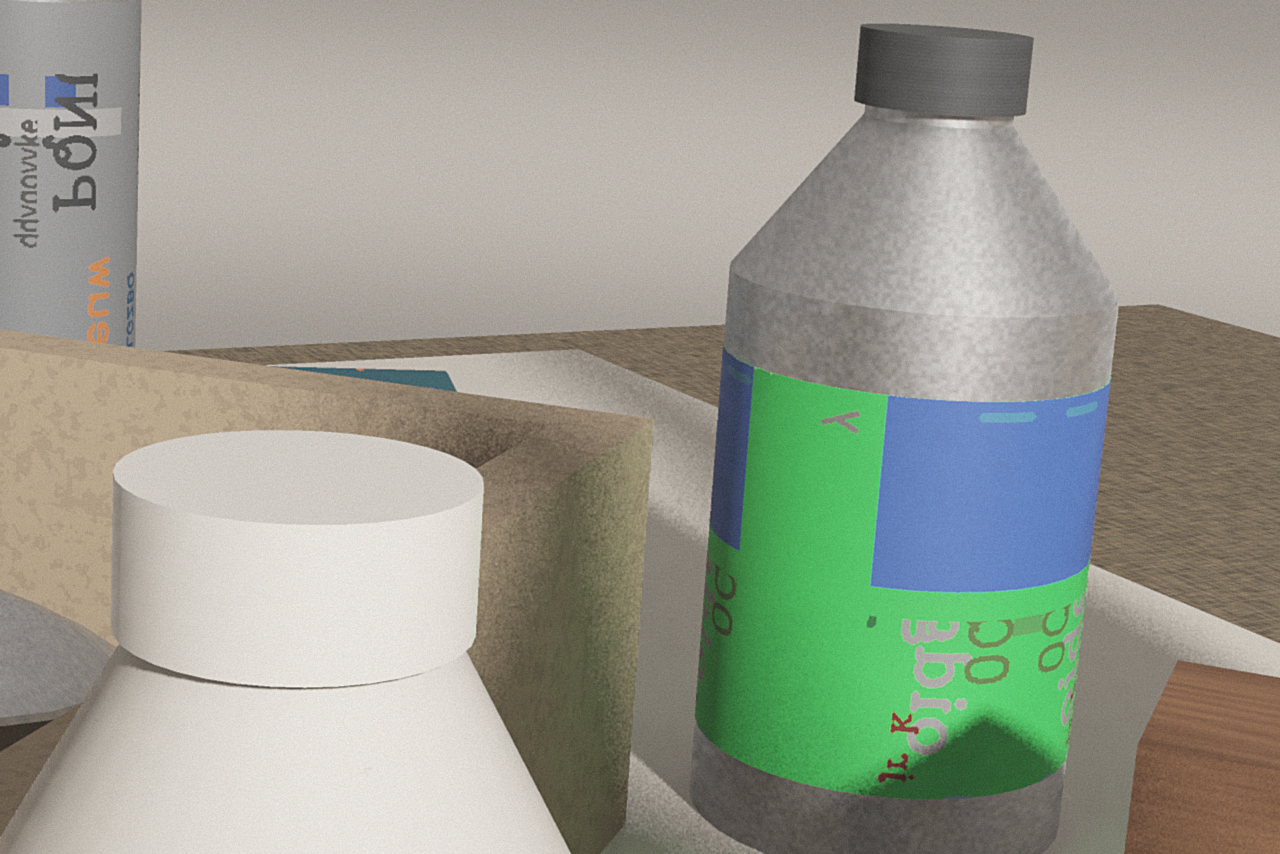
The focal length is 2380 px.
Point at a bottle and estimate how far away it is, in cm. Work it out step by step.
Location: (905, 478)
Edge pixels: (717, 428), (1100, 460)
Size in pixels = sqrt((1100 - 717)**2 + (460 - 428)**2) = 384 px
True size ~ 6.7 cm
Distance from the camera = focal length * true size / size in pixels = 2380 * 6.7 / 384 = 41.5 cm
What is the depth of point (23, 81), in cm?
53.2
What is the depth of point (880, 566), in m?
0.400
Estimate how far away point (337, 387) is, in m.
0.418
